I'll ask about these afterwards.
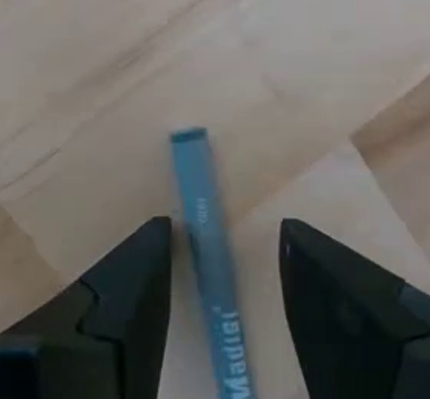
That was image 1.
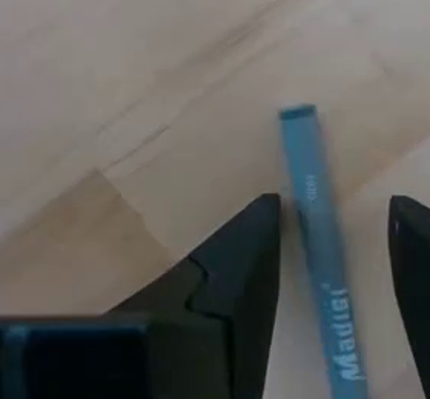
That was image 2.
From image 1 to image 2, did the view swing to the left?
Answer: Yes
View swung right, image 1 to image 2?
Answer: No
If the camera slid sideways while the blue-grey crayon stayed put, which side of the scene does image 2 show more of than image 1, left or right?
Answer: Left
